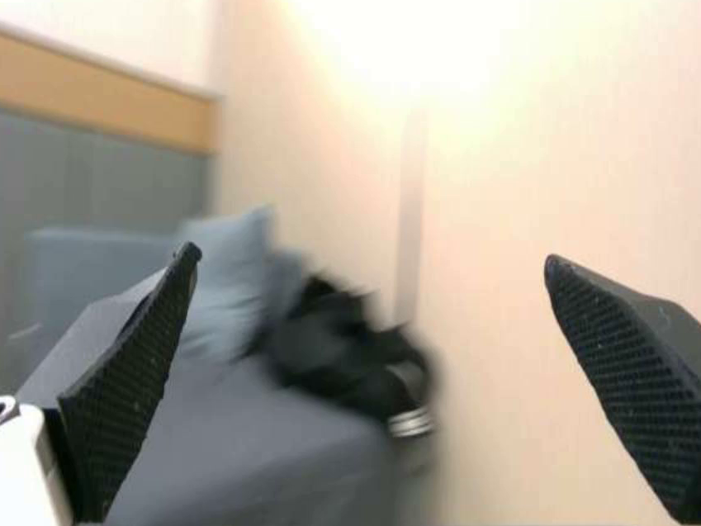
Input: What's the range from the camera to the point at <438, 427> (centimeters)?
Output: around 102 cm
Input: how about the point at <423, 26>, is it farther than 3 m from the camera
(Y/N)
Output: N
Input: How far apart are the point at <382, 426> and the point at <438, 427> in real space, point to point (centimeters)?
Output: around 20 cm
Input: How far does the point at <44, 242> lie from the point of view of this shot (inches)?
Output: around 61 in
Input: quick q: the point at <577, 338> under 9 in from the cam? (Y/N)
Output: Y
